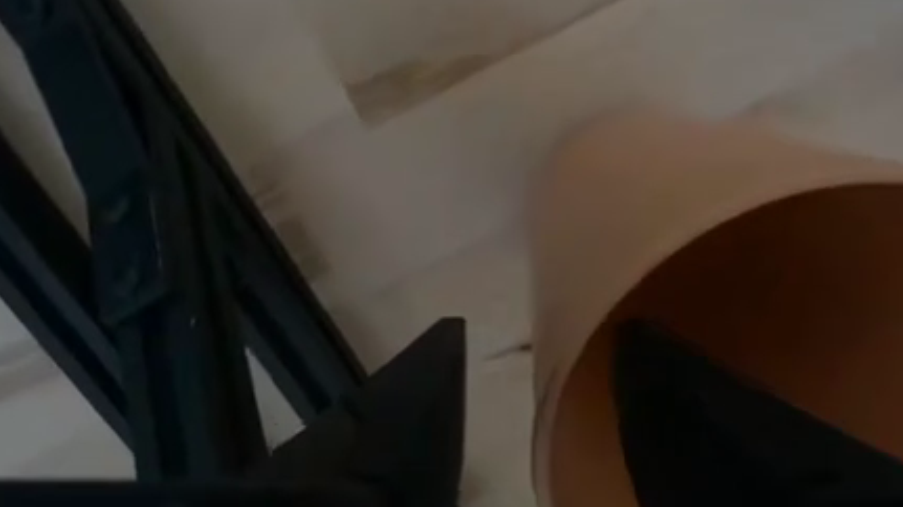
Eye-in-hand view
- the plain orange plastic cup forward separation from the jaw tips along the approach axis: 4.1 centimetres
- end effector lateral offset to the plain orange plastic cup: right by 7.5 centimetres
